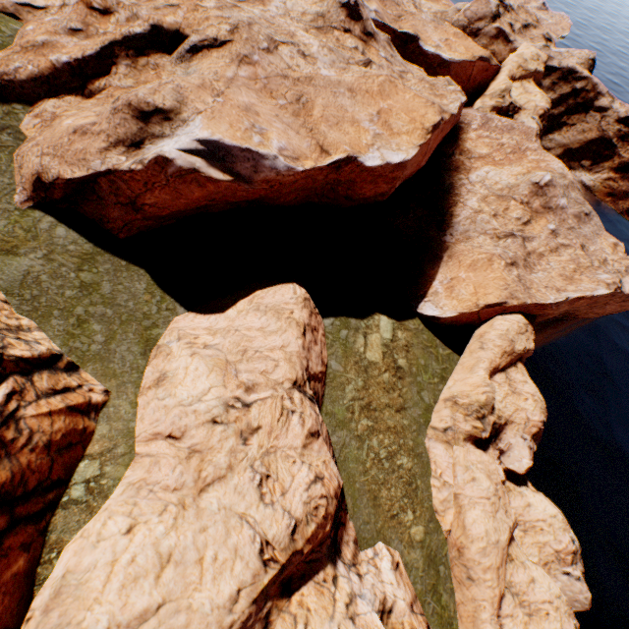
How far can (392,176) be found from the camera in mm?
23375

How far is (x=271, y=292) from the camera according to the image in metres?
19.7

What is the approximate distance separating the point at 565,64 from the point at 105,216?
7061cm

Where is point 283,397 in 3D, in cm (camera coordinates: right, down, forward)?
(-151, 404, 1530)

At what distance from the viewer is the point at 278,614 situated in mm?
12148

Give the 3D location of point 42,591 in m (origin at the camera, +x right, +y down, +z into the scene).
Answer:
(-8.53, 8.69, 9.88)

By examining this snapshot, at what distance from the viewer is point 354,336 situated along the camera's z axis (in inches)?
907

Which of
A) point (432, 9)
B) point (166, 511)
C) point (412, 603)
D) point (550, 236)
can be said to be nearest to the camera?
point (166, 511)

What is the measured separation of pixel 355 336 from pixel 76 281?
668 inches

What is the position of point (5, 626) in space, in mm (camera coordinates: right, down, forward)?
(-8845, 8930, 9000)

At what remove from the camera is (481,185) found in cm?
3500

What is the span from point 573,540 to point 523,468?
566 cm

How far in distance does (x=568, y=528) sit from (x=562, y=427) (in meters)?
9.18

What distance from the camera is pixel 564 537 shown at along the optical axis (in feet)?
69.6

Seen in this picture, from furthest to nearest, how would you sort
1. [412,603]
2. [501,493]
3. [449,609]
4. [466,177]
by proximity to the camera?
[466,177] → [501,493] → [449,609] → [412,603]

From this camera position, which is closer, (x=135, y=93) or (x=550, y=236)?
(x=135, y=93)

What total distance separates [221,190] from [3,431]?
13755 millimetres

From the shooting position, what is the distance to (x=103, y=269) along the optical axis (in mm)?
16625

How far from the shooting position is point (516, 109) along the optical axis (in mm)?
44219

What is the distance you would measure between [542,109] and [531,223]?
25.4m

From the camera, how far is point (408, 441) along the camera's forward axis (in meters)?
21.1

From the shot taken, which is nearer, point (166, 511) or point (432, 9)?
point (166, 511)

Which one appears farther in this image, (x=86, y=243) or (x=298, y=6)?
(x=298, y=6)
